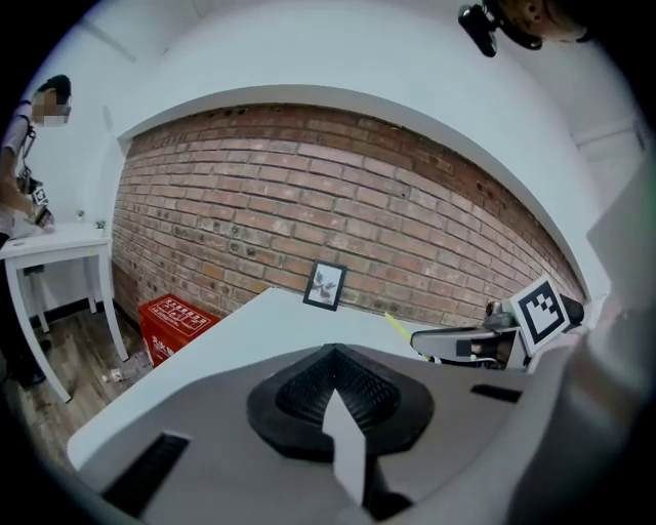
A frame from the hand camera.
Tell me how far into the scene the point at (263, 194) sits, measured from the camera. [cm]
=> 51 centimetres.
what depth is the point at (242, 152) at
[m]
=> 0.49 metres.
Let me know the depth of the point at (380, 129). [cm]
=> 46 centimetres.
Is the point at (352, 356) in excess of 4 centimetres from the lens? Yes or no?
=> Yes.
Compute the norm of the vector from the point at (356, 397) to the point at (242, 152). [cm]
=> 76 centimetres.
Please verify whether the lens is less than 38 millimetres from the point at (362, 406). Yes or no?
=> No.
